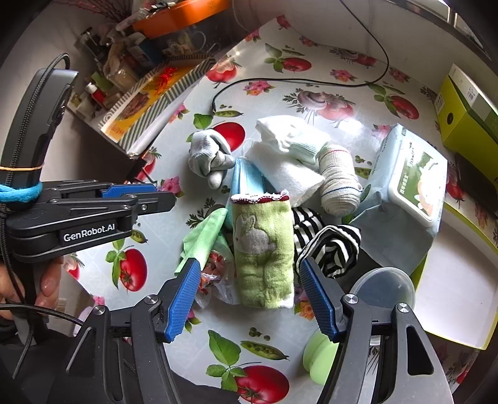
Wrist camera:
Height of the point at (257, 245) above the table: 53mm
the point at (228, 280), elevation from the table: 22mm
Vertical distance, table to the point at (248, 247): 51mm
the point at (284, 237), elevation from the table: 54mm
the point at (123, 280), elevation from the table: 0mm
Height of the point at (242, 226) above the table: 61mm
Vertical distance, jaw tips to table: 86mm
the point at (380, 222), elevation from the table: 46mm
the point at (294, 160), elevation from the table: 32mm
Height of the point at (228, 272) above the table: 21mm
